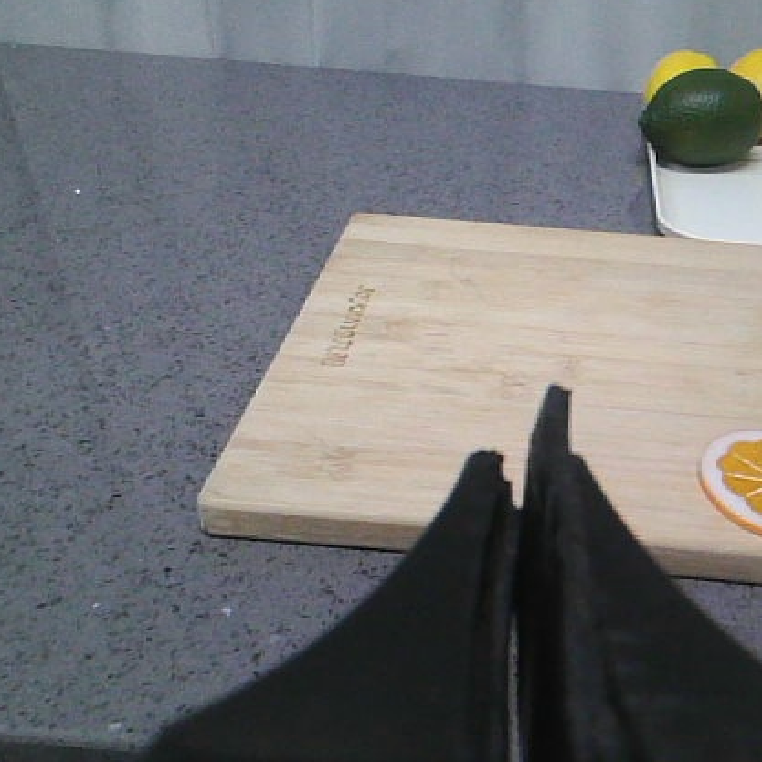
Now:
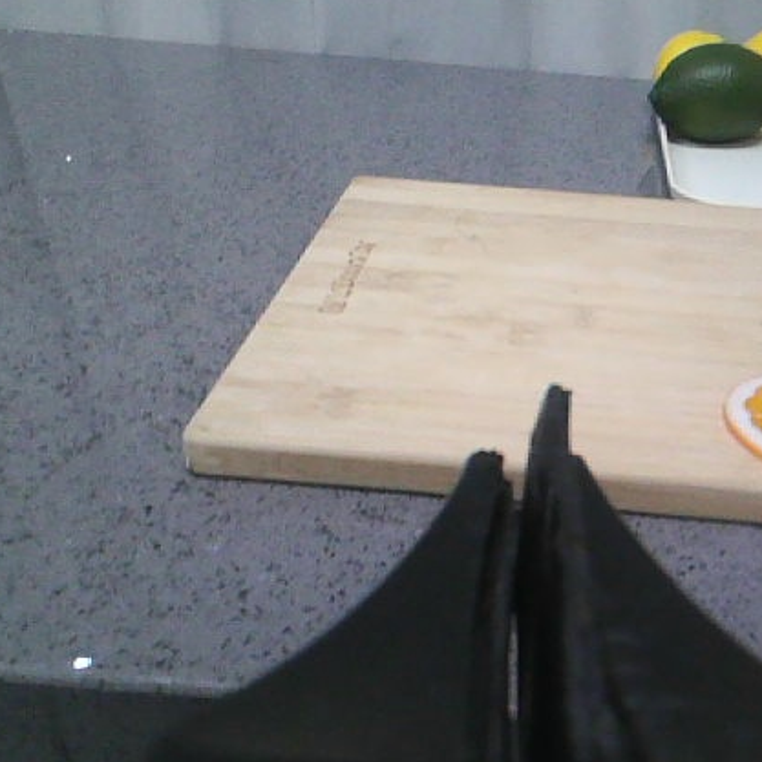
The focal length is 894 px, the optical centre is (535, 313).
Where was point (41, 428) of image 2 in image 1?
[65, 487]
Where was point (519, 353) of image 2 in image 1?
[509, 409]
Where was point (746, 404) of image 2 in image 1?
[719, 463]
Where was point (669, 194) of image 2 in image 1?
[657, 227]
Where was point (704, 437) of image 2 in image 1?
[679, 497]
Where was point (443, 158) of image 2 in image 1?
[439, 185]
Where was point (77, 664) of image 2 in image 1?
[110, 728]
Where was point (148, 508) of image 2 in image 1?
[167, 570]
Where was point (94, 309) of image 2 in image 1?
[109, 359]
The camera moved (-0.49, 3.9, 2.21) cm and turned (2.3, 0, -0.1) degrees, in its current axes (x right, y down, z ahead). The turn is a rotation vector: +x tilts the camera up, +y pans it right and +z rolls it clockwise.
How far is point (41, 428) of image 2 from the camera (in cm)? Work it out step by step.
Same point in image 1: (65, 487)
Lens distortion: small
Without the rotation = (65, 487) rotated by (-2.3, 0, 0.1) degrees = (61, 524)
Shift in y = 524 - 428 = 96 px
Pixels from centre = 524 - 313 = 211 px
Depth = (focal length * move down - pixels from centre * move ahead) / shift = (894 * 3.9 - 211 * 2.21) / 96 = (3486.6 - 466.31) / 96 = 3020.29 / 96 = 31.5 cm
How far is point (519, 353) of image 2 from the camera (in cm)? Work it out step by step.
Same point in image 1: (509, 409)
Lens distortion: small
Without the rotation = (509, 409) rotated by (-2.3, 0, 0.1) degrees = (509, 445)
Shift in y = 445 - 353 = 92 px
Pixels from centre = 445 - 313 = 132 px
Depth = (focal length * move down - pixels from centre * move ahead) / shift = (894 * 3.9 - 132 * 2.21) / 92 = (3486.6 - 291.72) / 92 = 3194.88 / 92 = 34.7 cm
